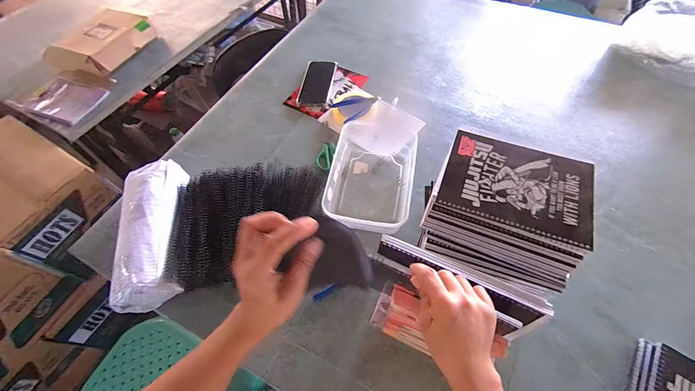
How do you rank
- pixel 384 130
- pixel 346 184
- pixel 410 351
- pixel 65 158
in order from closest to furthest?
pixel 410 351 → pixel 346 184 → pixel 384 130 → pixel 65 158

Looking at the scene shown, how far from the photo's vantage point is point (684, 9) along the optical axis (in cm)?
86.5

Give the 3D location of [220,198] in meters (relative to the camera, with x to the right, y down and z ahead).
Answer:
(-0.237, 0.007, 0.586)

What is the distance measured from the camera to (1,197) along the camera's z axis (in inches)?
41.50

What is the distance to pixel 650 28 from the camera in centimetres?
87.7

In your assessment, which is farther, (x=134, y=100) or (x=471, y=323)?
(x=134, y=100)

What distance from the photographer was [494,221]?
1.406 feet

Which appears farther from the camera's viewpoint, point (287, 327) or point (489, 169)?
point (287, 327)

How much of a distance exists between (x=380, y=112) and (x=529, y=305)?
1.759 ft

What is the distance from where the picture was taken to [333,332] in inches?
20.59

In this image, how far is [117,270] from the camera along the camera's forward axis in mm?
511

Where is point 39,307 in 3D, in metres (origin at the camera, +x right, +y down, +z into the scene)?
(-0.996, 0.360, 1.011)

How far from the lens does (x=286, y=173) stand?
670 millimetres

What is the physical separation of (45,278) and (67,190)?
294 mm

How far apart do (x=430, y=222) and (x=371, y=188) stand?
20.7cm

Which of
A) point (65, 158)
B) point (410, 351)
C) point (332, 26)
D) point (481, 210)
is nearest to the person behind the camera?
point (481, 210)

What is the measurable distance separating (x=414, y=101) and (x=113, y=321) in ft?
4.637

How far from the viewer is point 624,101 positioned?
0.784 meters

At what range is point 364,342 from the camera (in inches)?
19.90

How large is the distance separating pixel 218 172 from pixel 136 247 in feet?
0.615

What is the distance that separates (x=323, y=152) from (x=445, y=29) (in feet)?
2.148

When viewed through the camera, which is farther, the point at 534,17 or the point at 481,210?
the point at 534,17

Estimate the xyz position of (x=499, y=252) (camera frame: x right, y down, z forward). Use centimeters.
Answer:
(22.1, 8.3, 45.3)
